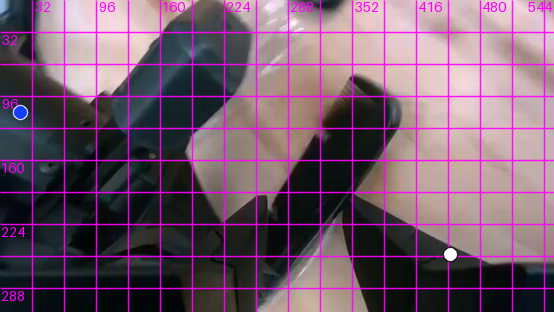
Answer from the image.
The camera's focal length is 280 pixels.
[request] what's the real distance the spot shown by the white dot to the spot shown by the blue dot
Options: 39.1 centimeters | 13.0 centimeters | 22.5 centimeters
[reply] 13.0 centimeters
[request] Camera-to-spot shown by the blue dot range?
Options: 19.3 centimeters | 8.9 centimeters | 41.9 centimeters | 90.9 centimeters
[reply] 8.9 centimeters
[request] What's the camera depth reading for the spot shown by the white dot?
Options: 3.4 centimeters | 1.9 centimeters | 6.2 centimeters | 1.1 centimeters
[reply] 6.2 centimeters
